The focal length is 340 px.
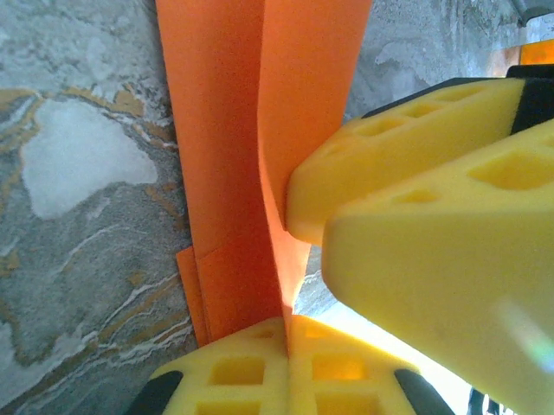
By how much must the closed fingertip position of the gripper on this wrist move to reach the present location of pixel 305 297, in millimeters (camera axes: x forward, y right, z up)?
(14, 6, 7)

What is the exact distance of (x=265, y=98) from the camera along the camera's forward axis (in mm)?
79

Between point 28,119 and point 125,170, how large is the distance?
0.016m

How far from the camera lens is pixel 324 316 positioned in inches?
4.58

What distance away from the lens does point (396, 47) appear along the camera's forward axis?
5.53 inches

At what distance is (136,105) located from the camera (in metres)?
0.063

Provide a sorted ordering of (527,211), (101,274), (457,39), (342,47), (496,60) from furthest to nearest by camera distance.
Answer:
(496,60)
(457,39)
(342,47)
(101,274)
(527,211)

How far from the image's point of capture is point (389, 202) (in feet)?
0.170

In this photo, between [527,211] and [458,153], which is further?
[458,153]

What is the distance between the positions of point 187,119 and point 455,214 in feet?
0.171

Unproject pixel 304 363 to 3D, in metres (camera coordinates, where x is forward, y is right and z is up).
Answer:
(0.065, 0.004, -0.030)

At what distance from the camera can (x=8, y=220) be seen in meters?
0.050

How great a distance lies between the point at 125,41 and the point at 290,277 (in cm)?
6.4

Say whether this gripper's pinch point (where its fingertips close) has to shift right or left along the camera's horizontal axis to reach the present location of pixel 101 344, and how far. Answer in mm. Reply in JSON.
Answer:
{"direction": "left", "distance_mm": 34}

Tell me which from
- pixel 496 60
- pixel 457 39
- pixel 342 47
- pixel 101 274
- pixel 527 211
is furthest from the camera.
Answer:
pixel 496 60

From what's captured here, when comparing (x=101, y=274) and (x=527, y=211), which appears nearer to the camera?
(x=527, y=211)

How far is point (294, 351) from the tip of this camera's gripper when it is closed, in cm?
2.4

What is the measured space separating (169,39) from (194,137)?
0.019m

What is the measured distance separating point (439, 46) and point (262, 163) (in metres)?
0.153

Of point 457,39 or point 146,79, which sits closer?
point 146,79

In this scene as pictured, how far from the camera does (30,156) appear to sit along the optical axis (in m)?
0.052

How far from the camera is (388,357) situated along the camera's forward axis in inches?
2.61

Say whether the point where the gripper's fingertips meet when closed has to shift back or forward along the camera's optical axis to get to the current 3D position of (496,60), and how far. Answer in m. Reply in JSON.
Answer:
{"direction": "forward", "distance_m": 0.185}

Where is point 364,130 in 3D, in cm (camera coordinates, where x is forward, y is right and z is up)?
(8.7, 2.1, 2.0)

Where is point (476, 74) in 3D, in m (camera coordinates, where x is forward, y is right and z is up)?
(0.236, 0.137, 0.094)

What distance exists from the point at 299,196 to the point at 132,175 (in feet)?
0.111

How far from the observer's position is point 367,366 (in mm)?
64
